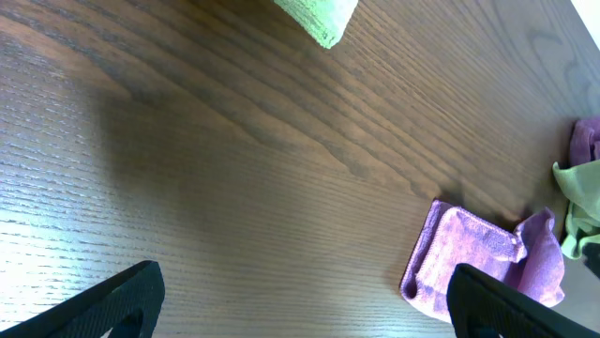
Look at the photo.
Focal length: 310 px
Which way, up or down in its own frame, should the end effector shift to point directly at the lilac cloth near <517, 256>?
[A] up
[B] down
[B] down
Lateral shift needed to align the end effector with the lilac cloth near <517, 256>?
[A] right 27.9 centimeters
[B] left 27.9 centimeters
[A] right 27.9 centimeters
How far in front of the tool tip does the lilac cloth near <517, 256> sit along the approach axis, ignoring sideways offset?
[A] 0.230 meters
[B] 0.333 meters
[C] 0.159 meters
[A] 0.230 meters
